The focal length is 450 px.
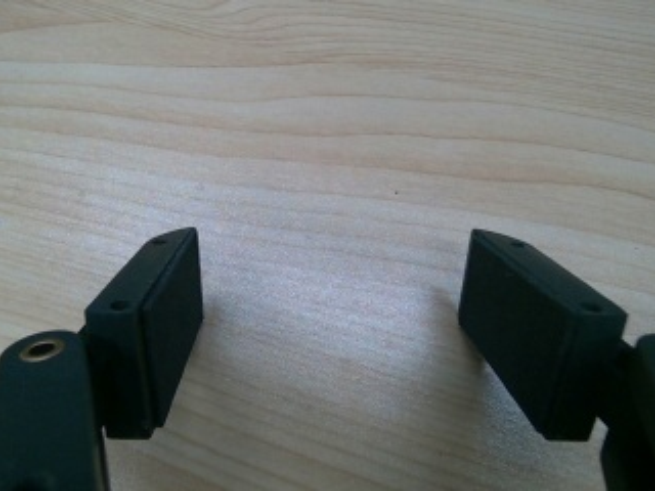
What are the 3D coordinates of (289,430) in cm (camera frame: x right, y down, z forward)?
(-0.8, 3.9, 9.4)

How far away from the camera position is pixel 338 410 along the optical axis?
97 mm

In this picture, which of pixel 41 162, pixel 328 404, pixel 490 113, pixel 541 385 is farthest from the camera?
pixel 490 113

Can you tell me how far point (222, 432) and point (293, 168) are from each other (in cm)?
7.2

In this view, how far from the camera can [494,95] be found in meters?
0.15

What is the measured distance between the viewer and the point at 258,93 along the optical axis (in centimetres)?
14.1

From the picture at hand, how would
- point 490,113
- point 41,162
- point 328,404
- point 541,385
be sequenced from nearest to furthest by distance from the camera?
point 541,385, point 328,404, point 41,162, point 490,113

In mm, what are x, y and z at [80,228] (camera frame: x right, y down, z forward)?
(-66, -5, 113)

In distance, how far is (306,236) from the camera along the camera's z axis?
11.7 centimetres

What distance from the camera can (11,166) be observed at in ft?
0.40

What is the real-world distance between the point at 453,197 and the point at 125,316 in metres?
0.10

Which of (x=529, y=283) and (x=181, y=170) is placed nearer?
(x=529, y=283)

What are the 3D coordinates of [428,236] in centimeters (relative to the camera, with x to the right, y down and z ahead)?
(2.7, -0.2, 12.0)

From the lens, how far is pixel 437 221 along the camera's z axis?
0.12m

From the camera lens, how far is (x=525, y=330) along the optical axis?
0.248ft

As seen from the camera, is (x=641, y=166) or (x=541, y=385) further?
(x=641, y=166)

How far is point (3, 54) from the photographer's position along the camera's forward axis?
0.469 feet

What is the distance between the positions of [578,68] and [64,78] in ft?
0.57

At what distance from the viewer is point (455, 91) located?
0.15 meters

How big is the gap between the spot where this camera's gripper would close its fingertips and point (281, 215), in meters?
0.02

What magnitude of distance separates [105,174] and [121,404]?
3.13 inches

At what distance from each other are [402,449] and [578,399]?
0.04m

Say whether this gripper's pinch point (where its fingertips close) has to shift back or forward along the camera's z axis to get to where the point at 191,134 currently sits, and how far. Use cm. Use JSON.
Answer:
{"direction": "forward", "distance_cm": 1.9}

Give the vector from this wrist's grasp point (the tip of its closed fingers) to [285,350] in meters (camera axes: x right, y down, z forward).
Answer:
(-0.011, 0.018, -0.010)

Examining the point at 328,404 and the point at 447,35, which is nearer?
the point at 328,404

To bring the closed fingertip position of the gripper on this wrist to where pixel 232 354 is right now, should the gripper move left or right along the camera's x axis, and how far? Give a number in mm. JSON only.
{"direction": "left", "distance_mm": 23}

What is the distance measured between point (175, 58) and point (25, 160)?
0.191ft
